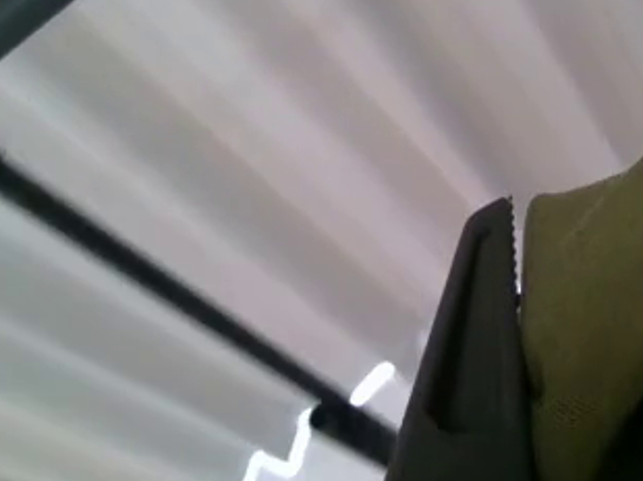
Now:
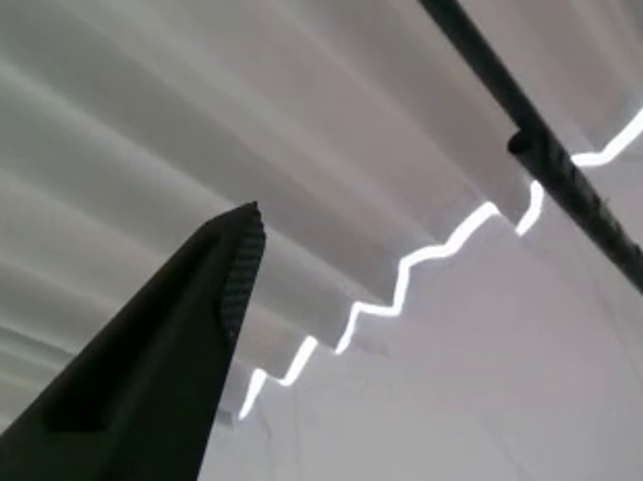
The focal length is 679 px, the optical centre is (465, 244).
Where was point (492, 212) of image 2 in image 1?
[390, 373]
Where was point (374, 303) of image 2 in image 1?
[273, 457]
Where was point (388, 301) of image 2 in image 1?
[286, 458]
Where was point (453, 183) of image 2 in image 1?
[348, 345]
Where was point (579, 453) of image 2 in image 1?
out of view
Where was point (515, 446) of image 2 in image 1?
out of view
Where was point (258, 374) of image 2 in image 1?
out of view
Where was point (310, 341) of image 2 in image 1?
out of view
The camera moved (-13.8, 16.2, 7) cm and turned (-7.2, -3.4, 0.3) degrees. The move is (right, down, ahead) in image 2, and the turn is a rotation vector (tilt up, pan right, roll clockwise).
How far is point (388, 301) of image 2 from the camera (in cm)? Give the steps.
Same point in image 1: (286, 458)
Lens distortion: small
Without the rotation = (286, 458) rotated by (7.2, 3.4, -0.3) degrees = (334, 366)
Shift in y = 366 − 301 = 65 px
Pixels from centre = 366 − 244 = 122 px
Depth = (focal length × move down − pixels from centre × move ahead) ÷ shift = (679 × 16.2 − 122 × 7) ÷ 65 = (10999.8 − 854) ÷ 65 = 10145.8 ÷ 65 = 156.1 cm
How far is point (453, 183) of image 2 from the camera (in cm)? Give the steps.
Same point in image 1: (348, 345)
Lens distortion: small
Without the rotation = (348, 345) rotated by (7.2, 3.4, -0.3) degrees = (390, 259)
Shift in y = 259 − 183 = 76 px
Pixels from centre = 259 − 244 = 15 px
Depth = (focal length × move down − pixels from centre × move ahead) ÷ shift = (679 × 16.2 − 15 × 7) ÷ 76 = (10999.8 − 105) ÷ 76 = 10894.8 ÷ 76 = 143.4 cm
